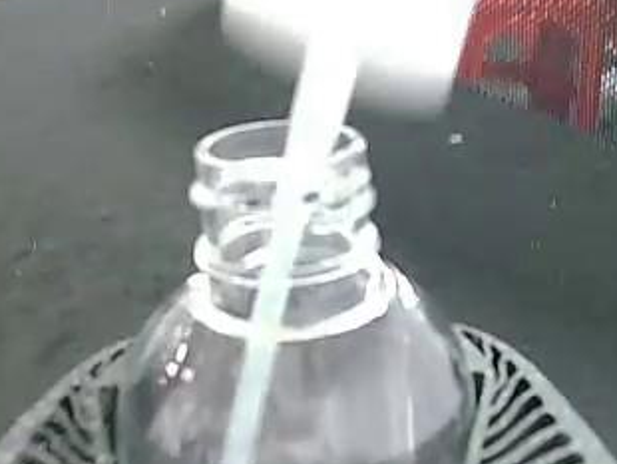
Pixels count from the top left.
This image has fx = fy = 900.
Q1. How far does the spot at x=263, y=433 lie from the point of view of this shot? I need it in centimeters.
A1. It's 10.1 cm away.

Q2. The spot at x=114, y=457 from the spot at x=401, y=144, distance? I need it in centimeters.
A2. Somewhere around 35.2 cm.

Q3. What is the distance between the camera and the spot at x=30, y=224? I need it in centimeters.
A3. The spot at x=30, y=224 sits about 40.2 cm away.

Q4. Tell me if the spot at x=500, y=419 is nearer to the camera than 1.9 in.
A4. No.

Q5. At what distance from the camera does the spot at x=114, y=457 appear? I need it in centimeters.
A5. It's roughly 10.6 cm from the lens.

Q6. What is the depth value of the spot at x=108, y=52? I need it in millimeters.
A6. About 516 mm from the camera.

